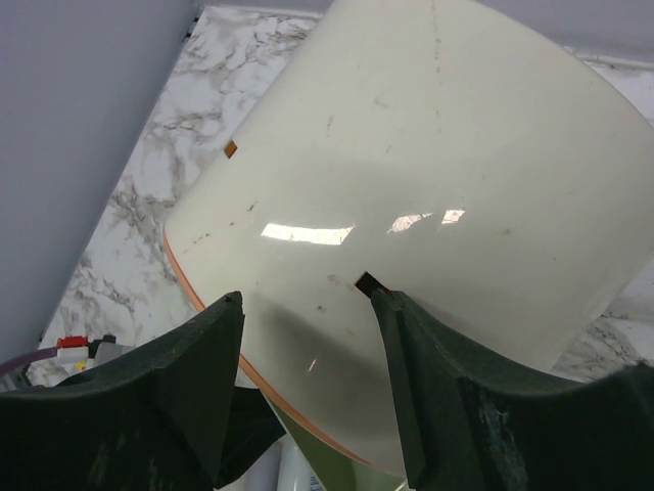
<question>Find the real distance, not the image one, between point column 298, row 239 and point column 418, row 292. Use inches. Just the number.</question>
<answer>2.0</answer>
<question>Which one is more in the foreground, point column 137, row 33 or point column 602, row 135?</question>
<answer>point column 602, row 135</answer>
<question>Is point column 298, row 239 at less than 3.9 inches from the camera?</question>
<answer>No.</answer>
